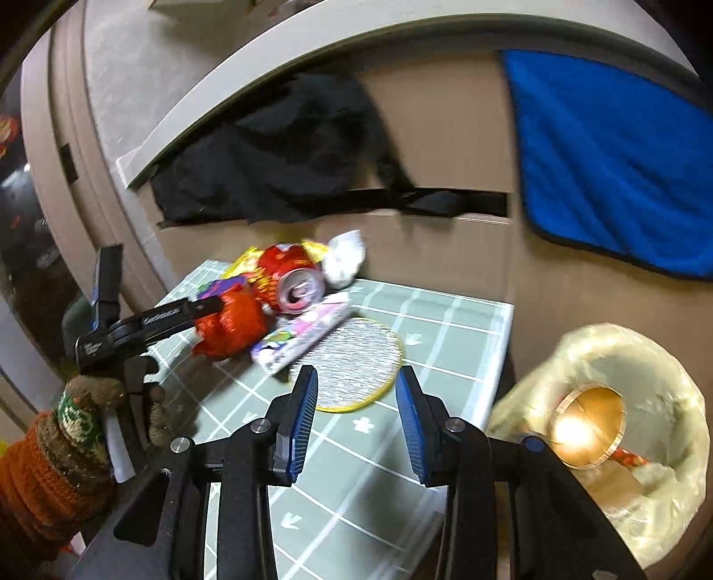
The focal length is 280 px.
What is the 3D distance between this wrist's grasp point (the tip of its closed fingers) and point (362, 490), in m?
0.105

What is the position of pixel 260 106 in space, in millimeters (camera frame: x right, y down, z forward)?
(-112, -233, 252)

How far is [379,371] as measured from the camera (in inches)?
9.14

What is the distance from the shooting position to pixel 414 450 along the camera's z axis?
7.9 cm

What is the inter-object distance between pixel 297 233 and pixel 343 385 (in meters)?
0.235

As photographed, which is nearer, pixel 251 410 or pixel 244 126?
pixel 251 410

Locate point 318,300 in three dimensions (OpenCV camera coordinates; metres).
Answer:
(-0.040, -0.002, 0.300)

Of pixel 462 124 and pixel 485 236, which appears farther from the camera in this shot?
pixel 485 236

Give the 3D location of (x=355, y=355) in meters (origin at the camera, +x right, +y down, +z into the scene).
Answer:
(0.001, 0.049, 0.250)

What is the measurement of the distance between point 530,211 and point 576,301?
4.59 inches

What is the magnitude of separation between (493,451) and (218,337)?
0.915 feet

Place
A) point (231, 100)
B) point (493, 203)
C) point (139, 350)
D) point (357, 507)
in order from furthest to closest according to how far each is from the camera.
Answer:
1. point (231, 100)
2. point (493, 203)
3. point (139, 350)
4. point (357, 507)

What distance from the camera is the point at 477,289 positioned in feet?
0.921

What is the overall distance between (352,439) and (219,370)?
0.186m

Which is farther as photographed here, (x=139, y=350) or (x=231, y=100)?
(x=231, y=100)

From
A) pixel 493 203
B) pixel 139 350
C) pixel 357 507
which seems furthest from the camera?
pixel 493 203

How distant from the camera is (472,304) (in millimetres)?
275

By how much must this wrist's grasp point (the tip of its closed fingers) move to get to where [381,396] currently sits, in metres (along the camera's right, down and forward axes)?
(0.022, 0.044, 0.096)

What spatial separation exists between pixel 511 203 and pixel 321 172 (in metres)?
0.199

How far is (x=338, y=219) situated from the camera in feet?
1.067

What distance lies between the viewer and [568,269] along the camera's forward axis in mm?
206

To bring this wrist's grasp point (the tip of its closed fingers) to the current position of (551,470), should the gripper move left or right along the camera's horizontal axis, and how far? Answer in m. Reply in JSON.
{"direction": "right", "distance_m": 0.052}

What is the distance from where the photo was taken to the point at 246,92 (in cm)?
24.2

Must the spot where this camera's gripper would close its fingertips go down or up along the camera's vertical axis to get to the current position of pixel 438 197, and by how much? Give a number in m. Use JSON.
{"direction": "up", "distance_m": 0.137}

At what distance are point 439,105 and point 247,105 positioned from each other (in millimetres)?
237

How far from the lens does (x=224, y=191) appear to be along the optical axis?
36.3 centimetres

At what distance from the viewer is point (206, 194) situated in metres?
0.394
